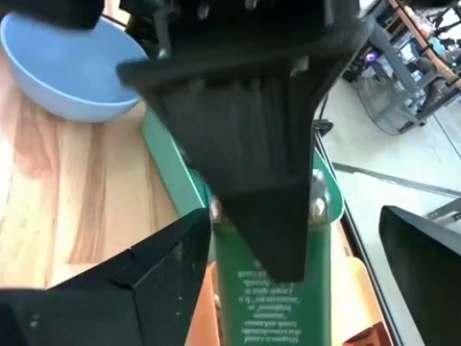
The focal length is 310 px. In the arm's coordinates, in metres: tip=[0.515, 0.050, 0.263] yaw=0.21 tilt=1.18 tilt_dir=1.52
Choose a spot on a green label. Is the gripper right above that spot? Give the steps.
Green label: pixel (265, 287)
Going straight down, the gripper lands at: (303, 223)
Gap right in the picture ~ -0.001 m
Gap up in the picture ~ -0.015 m
Picture right, in the arm's axes = (cos(yaw), sin(yaw)) = (cos(0.21), sin(0.21)) = (0.978, 0.208)
Picture up, in the arm's axes = (-sin(yaw), cos(yaw)) = (-0.208, 0.978)
Move = gap right * picture right + gap up * picture up = -0.001 * (0.978, 0.208) + (-0.015) * (-0.208, 0.978) = (0.002, -0.015) m
Goal = tip + move = (0.515, 0.050) + (0.002, -0.015) = (0.517, 0.035) m
Length of the move = sqrt(0.002**2 + (-0.015)**2) = 0.015 m
Lined up (within 0.02 m)? 0.015 < 0.02, so yes
